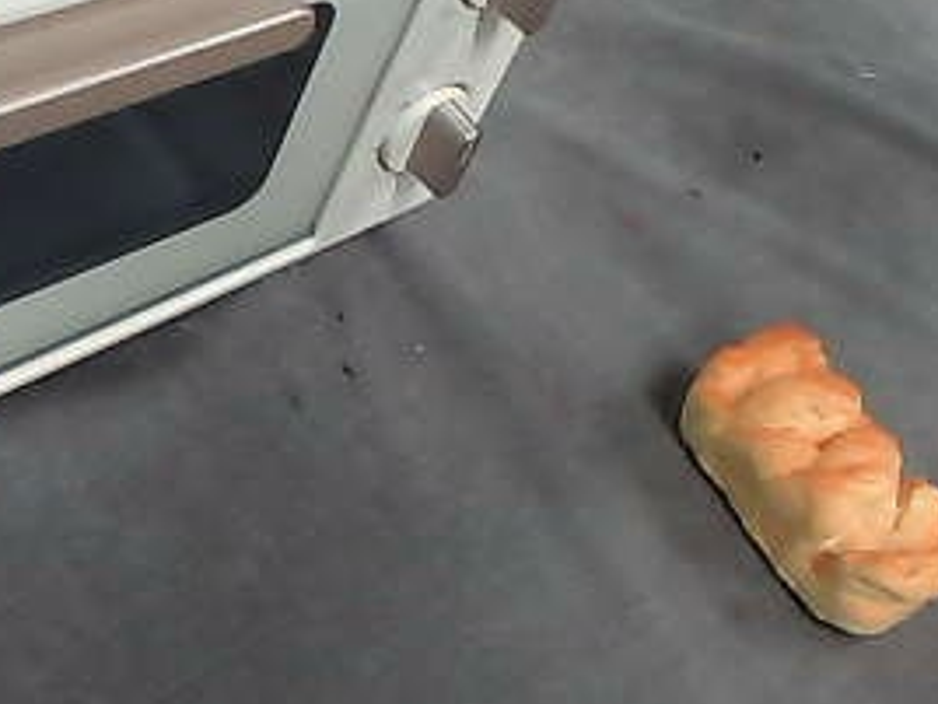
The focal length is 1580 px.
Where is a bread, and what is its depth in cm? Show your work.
Location: (824, 478)
Edge pixels: (750, 538), (886, 427)
Size in pixels = sqrt((886 - 750)**2 + (538 - 427)**2) = 176 px
Actual size ~ 5.8 cm
Distance from the camera = focal length * actual size / size in pixels = 1580 * 5.8 / 176 = 52.1 cm
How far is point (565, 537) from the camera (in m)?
0.524
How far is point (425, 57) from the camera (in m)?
0.480
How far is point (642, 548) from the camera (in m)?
0.531
